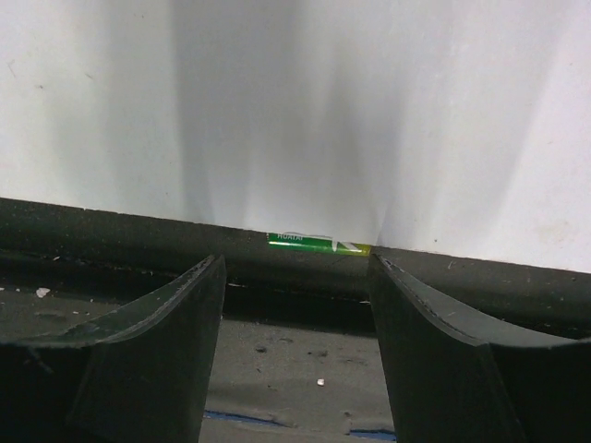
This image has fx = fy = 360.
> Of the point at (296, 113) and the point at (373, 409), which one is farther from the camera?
the point at (373, 409)
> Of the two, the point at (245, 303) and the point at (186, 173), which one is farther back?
the point at (245, 303)
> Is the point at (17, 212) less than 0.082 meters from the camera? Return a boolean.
false
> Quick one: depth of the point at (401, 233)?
about 0.139 meters
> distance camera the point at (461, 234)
about 0.138 meters
